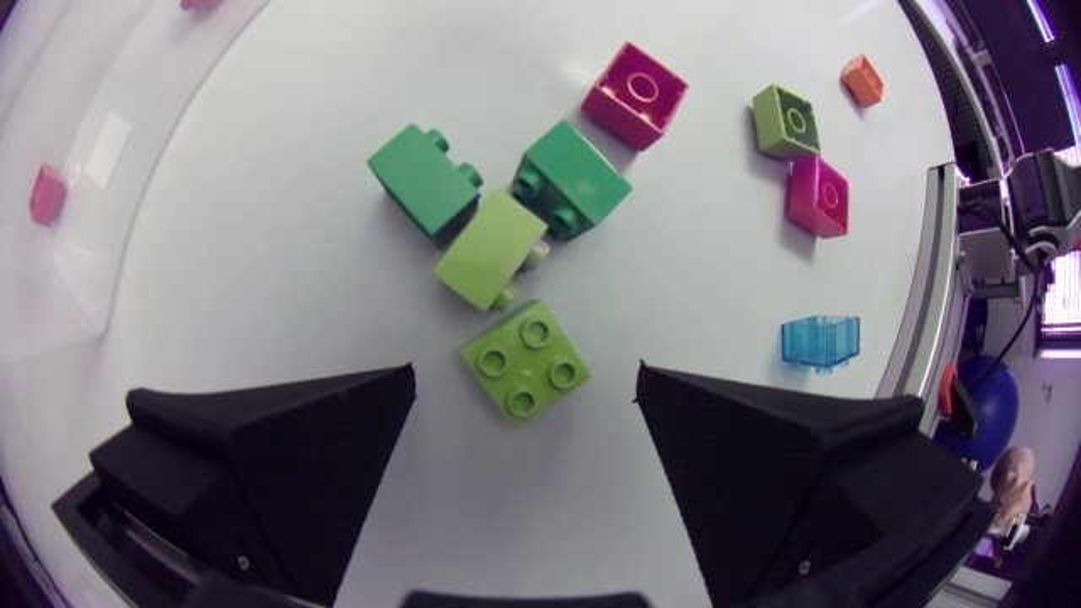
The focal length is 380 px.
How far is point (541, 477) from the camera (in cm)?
13.6
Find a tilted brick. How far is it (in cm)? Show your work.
Pixel: (492, 250)
Opposite edges: (463, 296), (527, 211)
Size in pixels = √((527 - 463)² + (296 - 211)²) = 106 px
Actual size ≈ 3.1 cm
Depth = focal length · actual size / size in pixels = 380 · 3.1 / 106 = 11.1 cm
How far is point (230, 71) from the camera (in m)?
0.124
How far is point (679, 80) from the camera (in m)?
0.130
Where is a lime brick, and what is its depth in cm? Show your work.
Pixel: (526, 358)
Opposite edges: (484, 390), (564, 336)
Size in pixels = √((564 - 484)² + (390 - 336)²) = 97 px
Actual size ≈ 3.1 cm
Depth = focal length · actual size / size in pixels = 380 · 3.1 / 97 = 12.1 cm
